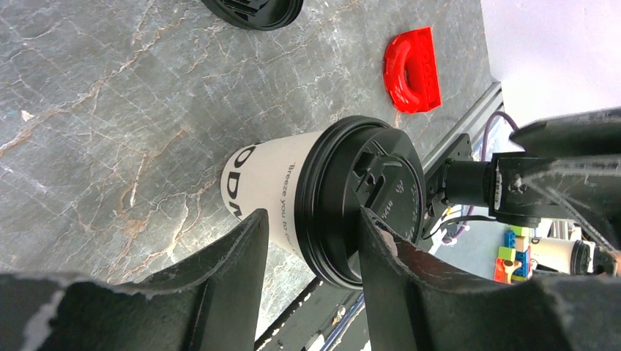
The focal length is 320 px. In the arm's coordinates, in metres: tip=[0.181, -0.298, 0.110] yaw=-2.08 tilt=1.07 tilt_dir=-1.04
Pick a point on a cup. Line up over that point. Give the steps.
Cup: pixel (309, 175)
Going straight down, the gripper lands at: (311, 215)
Error right in the picture ≈ -0.006 m
Error up in the picture ≈ 0.019 m
Picture right, in the arm's axes = (cos(yaw), sin(yaw)) = (cos(-2.08), sin(-2.08)) = (-0.487, -0.873)
Picture up, in the arm's axes = (-sin(yaw), cos(yaw)) = (0.873, -0.487)
Move = error right * picture right + error up * picture up = -0.006 * (-0.487, -0.873) + 0.019 * (0.873, -0.487) = (0.020, -0.004) m
Target = tip + move = (0.181, -0.298) + (0.020, -0.004) = (0.201, -0.302) m
Distance to move = sqrt(0.020^2 + (-0.004)^2) = 0.02040 m
Lined up before the move (within 0.02 m)? 0.02040 >= 0.02, so no
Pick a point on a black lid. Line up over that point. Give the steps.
Black lid: pixel (251, 16)
Going straight down, the gripper lands at: (311, 215)
Error right in the picture ≈ 0.025 m (as if seen from straight overhead; perspective puts the point's pixel left of the landing spot)
Error up in the picture ≈ 0.134 m
Picture right, in the arm's axes = (cos(yaw), sin(yaw)) = (cos(-2.08), sin(-2.08)) = (-0.487, -0.873)
Picture up, in the arm's axes = (-sin(yaw), cos(yaw)) = (0.873, -0.487)
Move = error right * picture right + error up * picture up = 0.025 * (-0.487, -0.873) + 0.134 * (0.873, -0.487) = (0.105, -0.087) m
Target = tip + move = (0.181, -0.298) + (0.105, -0.087) = (0.286, -0.385) m
Distance to move = sqrt(0.105^2 + (-0.087)^2) = 0.136 m
Lined up before the move (within 0.02 m)? 0.136 >= 0.02, so no
